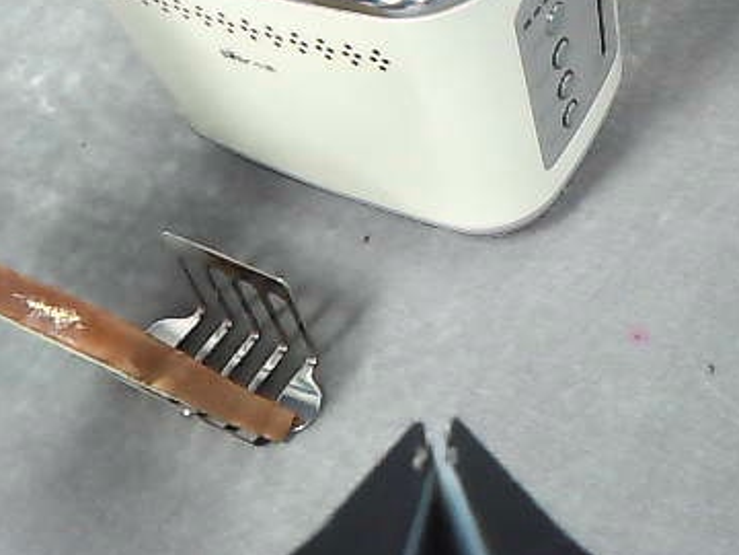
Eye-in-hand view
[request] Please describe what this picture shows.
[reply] A cream toaster and a slotted metal utensil with a brown strip across it rest on a grey surface, with dark gripper jaws visible at the bottom edge.
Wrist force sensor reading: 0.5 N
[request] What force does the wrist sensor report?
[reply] The wrist sensor reports a force of 0.5 N.
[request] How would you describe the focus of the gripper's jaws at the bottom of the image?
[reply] Somewhat blurred
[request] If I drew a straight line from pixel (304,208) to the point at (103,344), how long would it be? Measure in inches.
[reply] 7.7
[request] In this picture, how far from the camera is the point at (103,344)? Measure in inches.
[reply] 14.2
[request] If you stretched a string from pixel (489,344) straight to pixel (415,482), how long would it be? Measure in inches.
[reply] 14.0
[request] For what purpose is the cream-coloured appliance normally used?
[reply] Toasting bread
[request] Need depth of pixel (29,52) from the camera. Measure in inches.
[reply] 26.3
